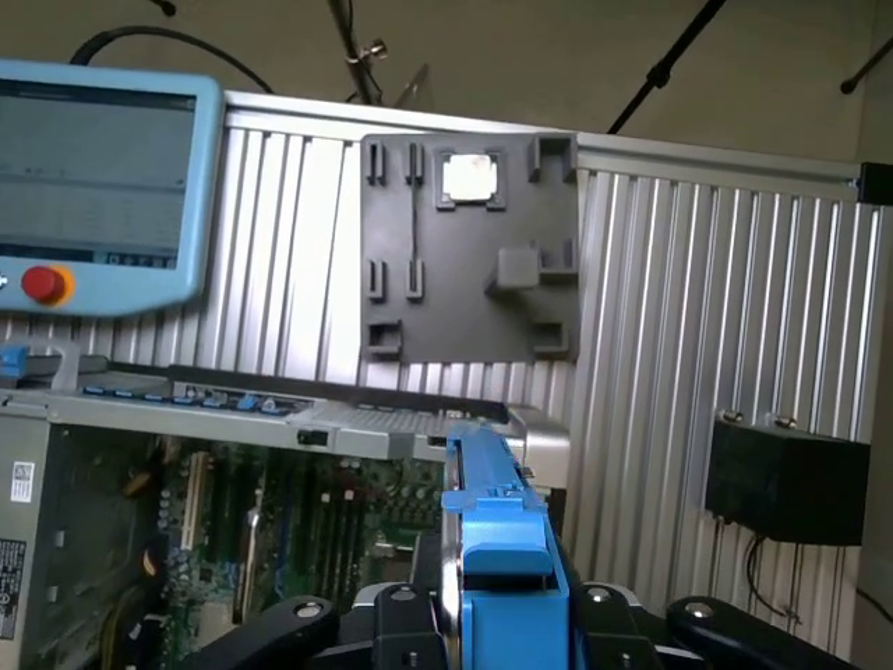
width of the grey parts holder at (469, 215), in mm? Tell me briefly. The grey parts holder at (469, 215) measures 198 mm across.
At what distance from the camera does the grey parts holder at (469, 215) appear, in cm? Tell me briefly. The distance from the camera to the grey parts holder at (469, 215) is 52.2 cm.
